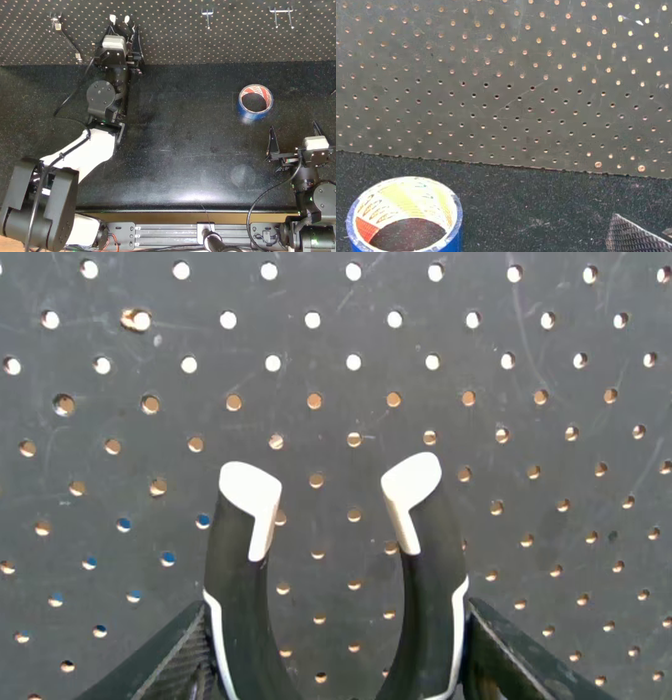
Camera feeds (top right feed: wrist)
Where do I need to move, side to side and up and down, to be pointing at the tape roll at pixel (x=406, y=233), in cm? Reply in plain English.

Translate 6.1 cm to the left and 14.6 cm down.

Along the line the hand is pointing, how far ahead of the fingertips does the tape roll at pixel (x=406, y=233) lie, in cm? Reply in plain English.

I'd say 12.6 cm.

